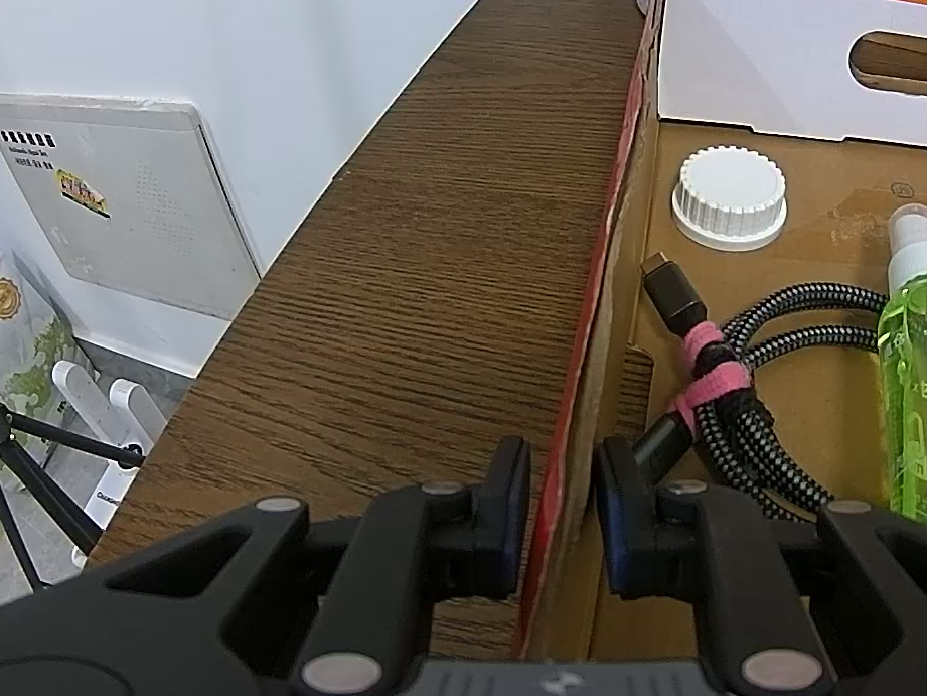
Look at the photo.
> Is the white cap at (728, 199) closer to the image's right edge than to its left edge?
yes
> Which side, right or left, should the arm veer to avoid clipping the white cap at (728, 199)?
left
